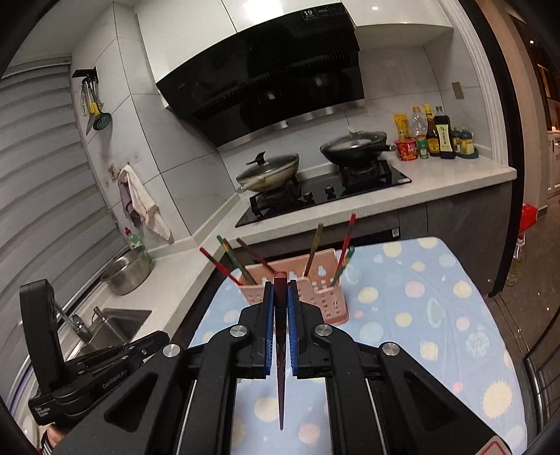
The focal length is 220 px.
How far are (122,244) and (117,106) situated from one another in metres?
0.711

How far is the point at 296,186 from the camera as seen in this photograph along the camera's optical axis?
1075 millimetres

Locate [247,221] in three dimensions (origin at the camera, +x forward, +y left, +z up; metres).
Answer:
(0.923, 0.143, 0.058)

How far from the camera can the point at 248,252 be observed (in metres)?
0.868

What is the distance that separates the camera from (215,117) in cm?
99.2

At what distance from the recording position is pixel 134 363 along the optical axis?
4.72 inches

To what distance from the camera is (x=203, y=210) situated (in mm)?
1002

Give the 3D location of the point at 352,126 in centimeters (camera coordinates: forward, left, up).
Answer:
(106.5, -39.9, 60.9)

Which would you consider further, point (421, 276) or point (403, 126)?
point (403, 126)

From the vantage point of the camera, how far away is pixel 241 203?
1.269 meters

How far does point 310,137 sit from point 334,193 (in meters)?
0.481

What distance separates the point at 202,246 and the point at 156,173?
36.9 centimetres

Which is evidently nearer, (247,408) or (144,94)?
(247,408)

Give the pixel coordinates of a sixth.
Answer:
(281,350)

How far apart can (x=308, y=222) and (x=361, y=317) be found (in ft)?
1.364

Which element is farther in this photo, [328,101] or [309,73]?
[328,101]

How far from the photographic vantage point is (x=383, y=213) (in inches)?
27.34

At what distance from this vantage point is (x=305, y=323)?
85 mm
